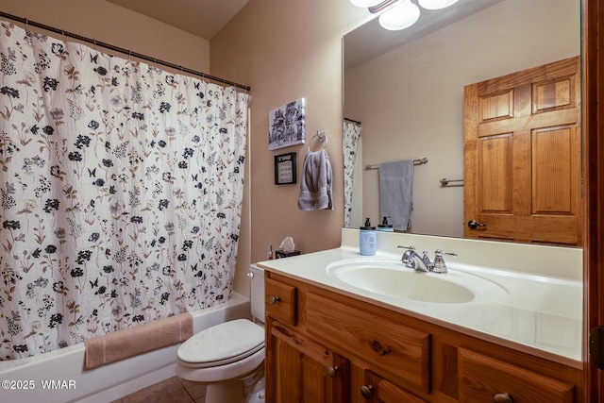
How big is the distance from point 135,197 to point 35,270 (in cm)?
57

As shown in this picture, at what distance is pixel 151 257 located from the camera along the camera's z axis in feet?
5.57

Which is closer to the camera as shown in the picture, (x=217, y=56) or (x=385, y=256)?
(x=385, y=256)

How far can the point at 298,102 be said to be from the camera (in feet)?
5.28

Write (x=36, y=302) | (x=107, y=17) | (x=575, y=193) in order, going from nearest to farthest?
(x=575, y=193)
(x=36, y=302)
(x=107, y=17)

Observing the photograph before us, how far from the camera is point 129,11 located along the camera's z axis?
85.0 inches

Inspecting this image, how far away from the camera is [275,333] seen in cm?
101

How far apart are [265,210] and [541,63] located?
156cm

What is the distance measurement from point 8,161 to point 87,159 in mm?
294

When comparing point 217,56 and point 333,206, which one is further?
point 217,56

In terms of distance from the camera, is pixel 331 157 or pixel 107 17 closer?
pixel 331 157

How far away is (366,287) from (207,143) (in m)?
1.46

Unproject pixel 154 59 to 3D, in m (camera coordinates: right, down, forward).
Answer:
(-0.91, -0.87, 1.69)

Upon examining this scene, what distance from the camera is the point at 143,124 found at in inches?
65.4

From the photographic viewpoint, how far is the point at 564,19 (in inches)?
32.4

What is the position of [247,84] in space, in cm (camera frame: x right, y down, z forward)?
(-42, -90, 210)

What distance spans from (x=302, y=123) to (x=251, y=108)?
67cm

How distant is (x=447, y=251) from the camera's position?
1033 millimetres

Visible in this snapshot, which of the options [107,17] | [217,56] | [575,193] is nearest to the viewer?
[575,193]

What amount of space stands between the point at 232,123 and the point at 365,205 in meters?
1.22

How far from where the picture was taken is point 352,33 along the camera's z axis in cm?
133

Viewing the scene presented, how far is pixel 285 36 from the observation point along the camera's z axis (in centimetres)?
172

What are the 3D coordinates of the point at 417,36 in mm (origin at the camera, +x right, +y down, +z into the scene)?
(487, -695, 1151)
